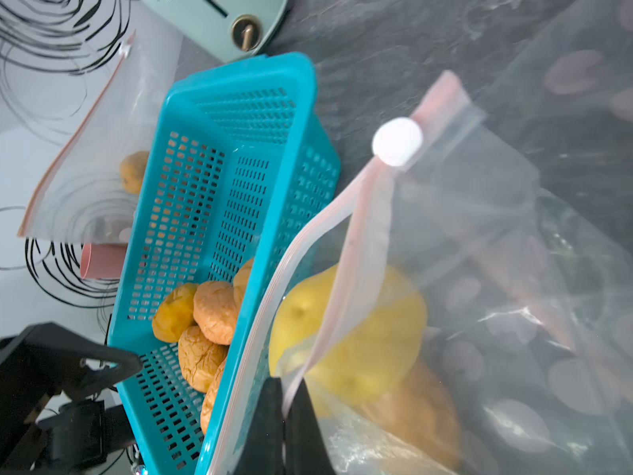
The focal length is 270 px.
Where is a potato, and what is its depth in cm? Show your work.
Location: (172, 320)
Endpoints: (164, 299), (191, 325)
Span in the image = √((191 − 164)² + (325 − 299)²) = 37 px
Physical span ≈ 4.8 cm
Distance from the camera = focal length × physical span / span in the image = 270 × 4.8 / 37 = 35.0 cm
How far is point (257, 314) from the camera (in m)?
0.171
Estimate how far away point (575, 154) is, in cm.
15.7
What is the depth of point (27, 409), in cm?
18.8
